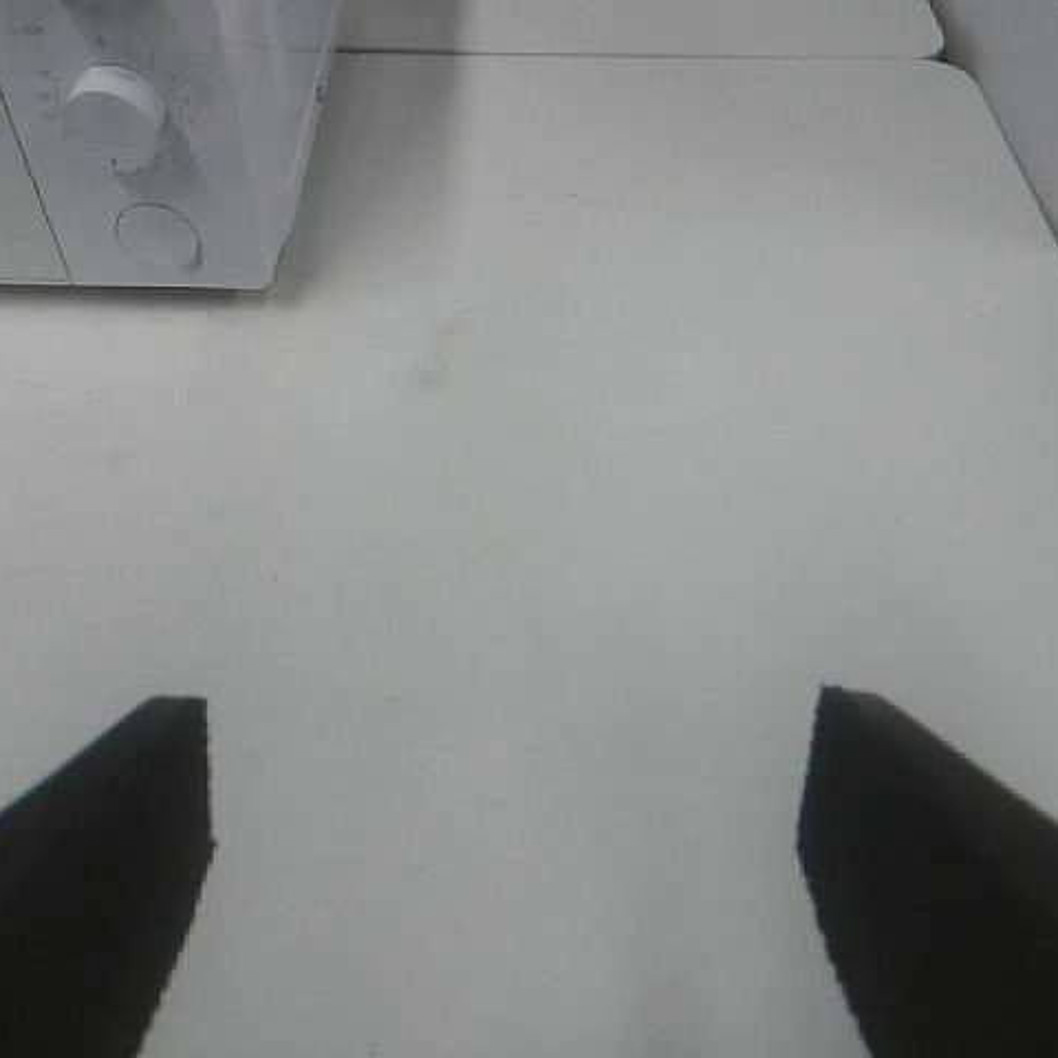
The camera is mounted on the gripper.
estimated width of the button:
36 millimeters
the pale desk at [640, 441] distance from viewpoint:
479 millimeters
